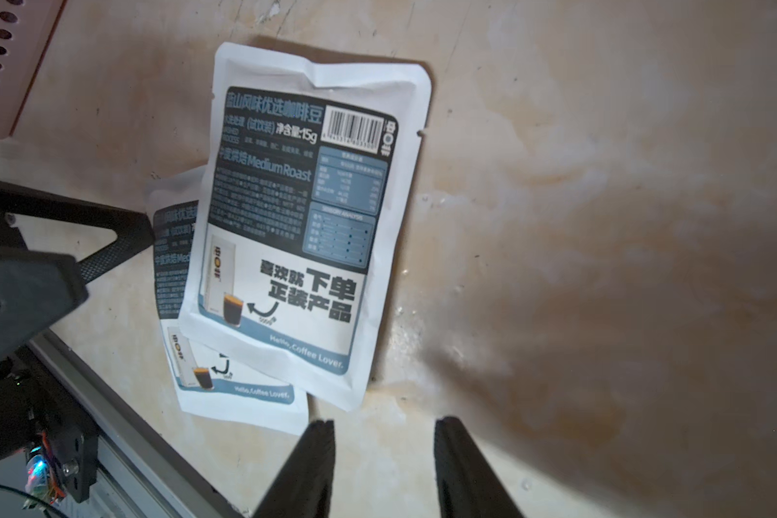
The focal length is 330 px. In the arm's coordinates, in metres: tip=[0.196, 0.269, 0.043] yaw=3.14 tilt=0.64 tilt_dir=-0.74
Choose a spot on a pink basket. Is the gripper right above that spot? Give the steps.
Pink basket: at (5, 49)
Going straight down, the gripper lands at: (426, 395)
Error right in the picture: about -0.322 m
Error up in the picture: about 0.186 m
Picture right, in the arm's axes = (cos(yaw), sin(yaw)) = (cos(3.14), sin(3.14)) = (-1.000, 0.002)
Picture up, in the arm's axes = (-sin(yaw), cos(yaw)) = (-0.002, -1.000)
Move = error right * picture right + error up * picture up = -0.322 * (-1.000, 0.002) + 0.186 * (-0.002, -1.000) = (0.322, -0.187) m
New position = tip + move = (0.196, 0.269) + (0.322, -0.187) = (0.518, 0.082) m
Length of the move = sqrt(0.322^2 + (-0.187)^2) = 0.372 m
Lined up (within 0.02 m)? 0.372 >= 0.02, so no
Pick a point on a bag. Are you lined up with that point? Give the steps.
Bag: at (316, 138)
Going straight down, the gripper lands at: (426, 395)
Error right in the picture: about -0.037 m
Error up in the picture: about 0.091 m
Picture right, in the arm's axes = (cos(yaw), sin(yaw)) = (cos(3.14), sin(3.14)) = (-1.000, 0.002)
Picture up, in the arm's axes = (-sin(yaw), cos(yaw)) = (-0.002, -1.000)
Move = error right * picture right + error up * picture up = -0.037 * (-1.000, 0.002) + 0.091 * (-0.002, -1.000) = (0.037, -0.091) m
New position = tip + move = (0.196, 0.269) + (0.037, -0.091) = (0.233, 0.178) m
Length of the move = sqrt(0.037^2 + (-0.091)^2) = 0.098 m
Lined up (within 0.02 m)? 0.098 >= 0.02, so no
